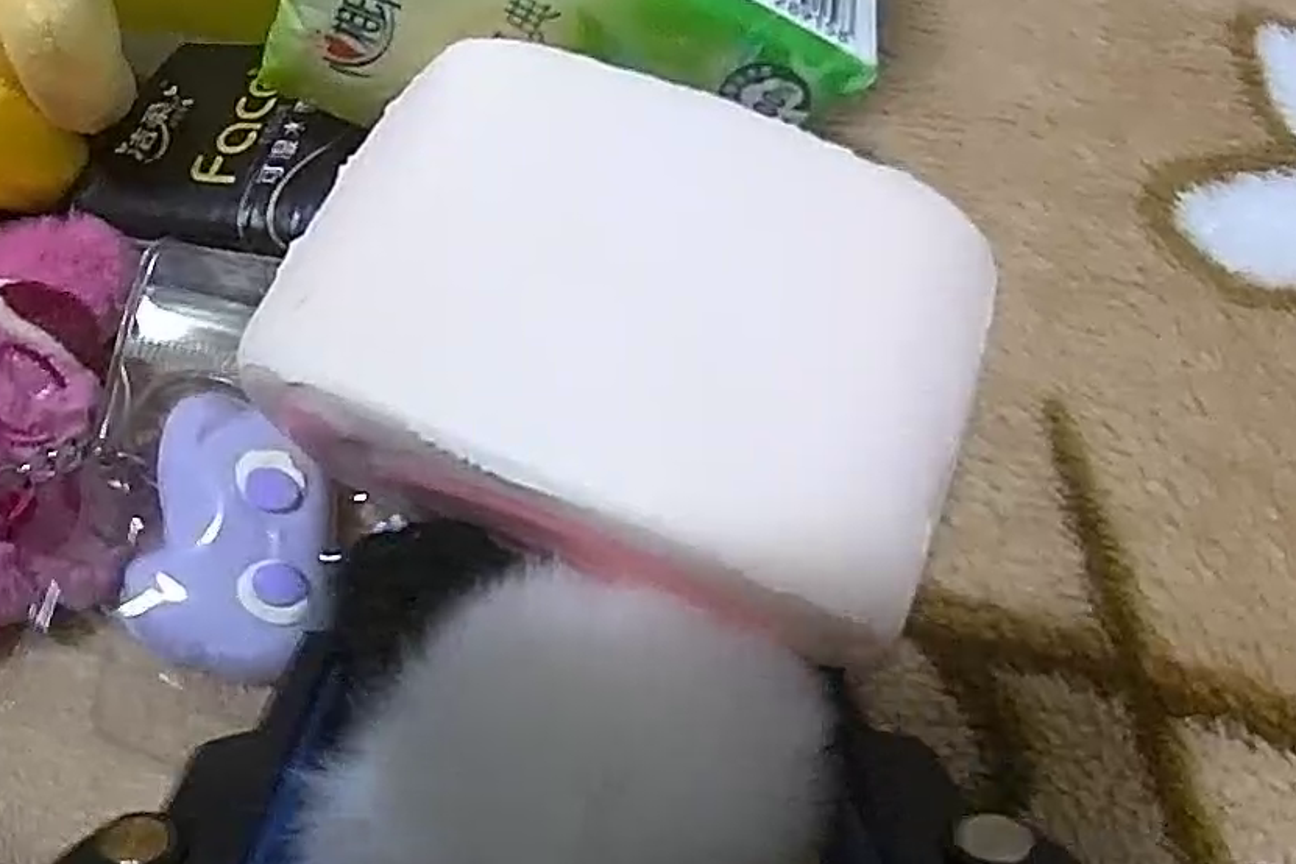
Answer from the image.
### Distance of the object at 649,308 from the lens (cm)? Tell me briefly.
I'd say 9.5 cm.

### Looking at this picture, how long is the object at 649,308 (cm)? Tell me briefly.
Around 7.4 cm, longest side.

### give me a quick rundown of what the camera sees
A bunch of small items is piled on a fuzzy tan surface with brown lines and white patches. There's a big white rounded block in the middle, green and black packs behind it, and yellow, pink and lilac things on the left. Something fluffy and whitish is blurred at the bottom, between the dark parts of the gripper.

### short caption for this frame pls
Wrist-cam view of assorted items on a fuzzy tan blanket

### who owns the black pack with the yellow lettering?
Can't tell who owns it from a photo.

